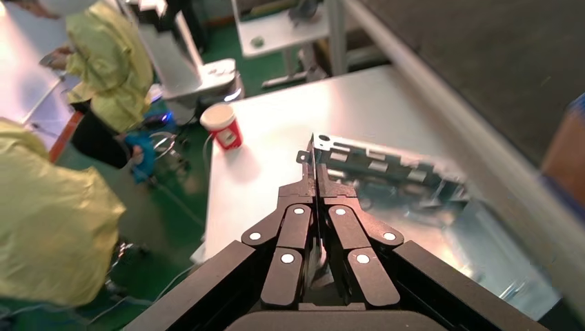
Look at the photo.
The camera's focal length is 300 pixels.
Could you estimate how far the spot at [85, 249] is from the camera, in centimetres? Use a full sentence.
Measured from the camera, the spot at [85, 249] is 93.6 centimetres away.
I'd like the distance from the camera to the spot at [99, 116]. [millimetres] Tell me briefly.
The depth of the spot at [99, 116] is 1349 millimetres.
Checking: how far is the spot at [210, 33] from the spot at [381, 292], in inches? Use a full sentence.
A straight line from the spot at [210, 33] to the spot at [381, 292] would be 148.1 inches long.
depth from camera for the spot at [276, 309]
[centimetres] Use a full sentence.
From the viewpoint of this photo, the spot at [276, 309] is 7.3 centimetres away.
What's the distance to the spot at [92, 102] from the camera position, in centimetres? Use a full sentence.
Measured from the camera, the spot at [92, 102] is 132.8 centimetres away.
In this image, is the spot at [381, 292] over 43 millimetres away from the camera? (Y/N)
Y
